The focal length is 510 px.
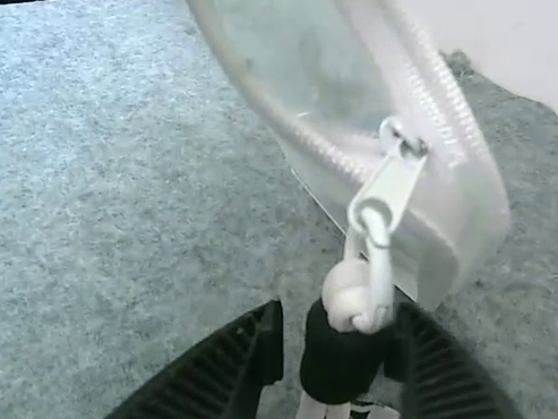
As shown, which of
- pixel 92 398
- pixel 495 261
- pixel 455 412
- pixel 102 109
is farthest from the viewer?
pixel 102 109

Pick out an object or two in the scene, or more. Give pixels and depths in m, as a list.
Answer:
- slider (404, 144): 0.125 m

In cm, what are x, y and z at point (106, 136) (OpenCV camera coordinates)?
(-11.4, -4.9, 35.2)

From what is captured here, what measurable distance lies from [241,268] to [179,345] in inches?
2.12

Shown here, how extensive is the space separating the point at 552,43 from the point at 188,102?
0.928ft

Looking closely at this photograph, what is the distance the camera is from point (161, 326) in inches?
9.99

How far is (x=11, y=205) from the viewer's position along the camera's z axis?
11.96 inches

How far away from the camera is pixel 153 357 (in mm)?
242

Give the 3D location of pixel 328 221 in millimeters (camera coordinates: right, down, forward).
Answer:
(30, 7, 311)

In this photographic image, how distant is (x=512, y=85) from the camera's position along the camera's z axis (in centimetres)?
42.3

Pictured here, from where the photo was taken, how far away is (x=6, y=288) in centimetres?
26.5

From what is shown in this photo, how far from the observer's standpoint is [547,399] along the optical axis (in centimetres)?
23.8

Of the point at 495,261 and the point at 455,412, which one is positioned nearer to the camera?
the point at 455,412

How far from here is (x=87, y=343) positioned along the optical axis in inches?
9.68

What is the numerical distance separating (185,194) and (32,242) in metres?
0.085

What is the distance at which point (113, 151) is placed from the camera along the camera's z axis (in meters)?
0.341

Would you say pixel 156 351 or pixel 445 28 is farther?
pixel 445 28

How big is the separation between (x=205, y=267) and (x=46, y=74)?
22.3 cm
